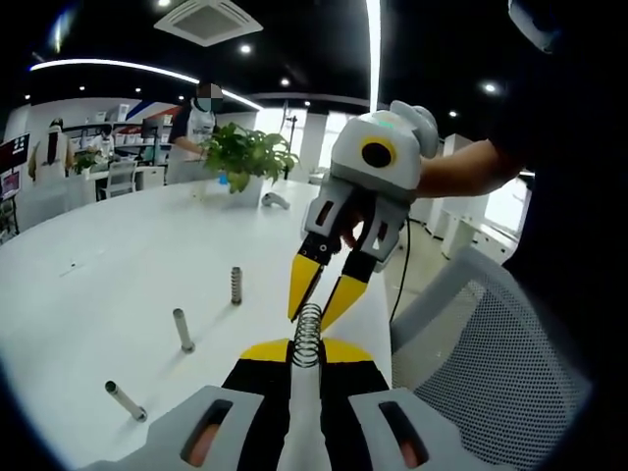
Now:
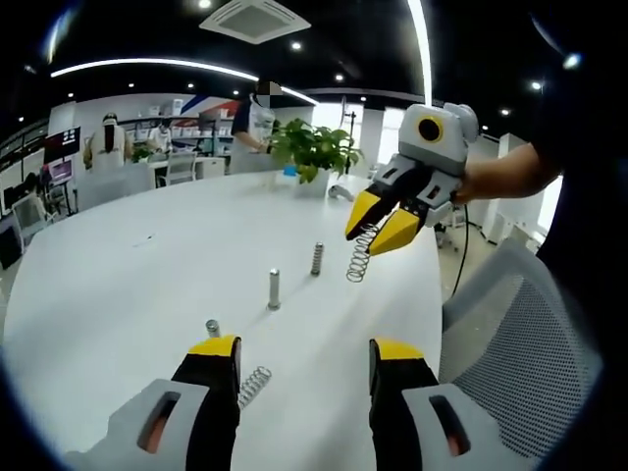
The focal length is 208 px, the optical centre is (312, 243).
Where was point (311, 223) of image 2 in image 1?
[239, 237]
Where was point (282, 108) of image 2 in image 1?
[225, 114]
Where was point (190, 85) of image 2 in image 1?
[138, 89]
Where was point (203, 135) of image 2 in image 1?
[146, 143]
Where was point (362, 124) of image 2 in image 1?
[304, 128]
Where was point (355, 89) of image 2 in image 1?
[300, 94]
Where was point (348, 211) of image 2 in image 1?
[282, 220]
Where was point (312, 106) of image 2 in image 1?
[255, 111]
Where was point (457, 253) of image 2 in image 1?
[402, 251]
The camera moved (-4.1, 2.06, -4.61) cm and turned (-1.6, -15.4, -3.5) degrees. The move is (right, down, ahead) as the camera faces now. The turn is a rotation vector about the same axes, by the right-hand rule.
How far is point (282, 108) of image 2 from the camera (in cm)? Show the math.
Same point in image 1: (225, 114)
Lens distortion: too large to triangulate
Depth by eye ≈ 517.0 cm
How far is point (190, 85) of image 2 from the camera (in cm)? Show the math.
Same point in image 1: (138, 89)
Lens distortion: too large to triangulate
Depth by eye ≈ 306.9 cm
